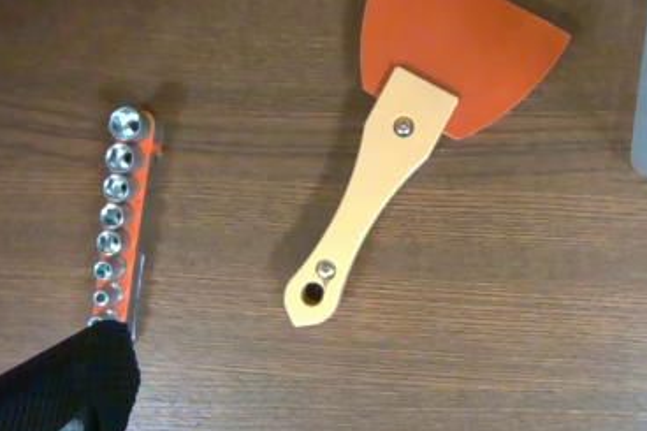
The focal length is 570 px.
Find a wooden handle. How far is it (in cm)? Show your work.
Position in the image: (414, 108)
Edge pixels: (305, 325), (426, 82)
Size in the image = √((426 - 305)² + (325 - 82)²) = 271 px
Actual size ≈ 12.5 cm
Depth = focal length · actual size / size in the image = 570 · 12.5 / 271 = 26.3 cm
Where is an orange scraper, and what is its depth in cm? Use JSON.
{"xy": [461, 51], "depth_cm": 27.2}
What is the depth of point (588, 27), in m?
0.284
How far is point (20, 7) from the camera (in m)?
0.295
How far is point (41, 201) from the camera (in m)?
0.287
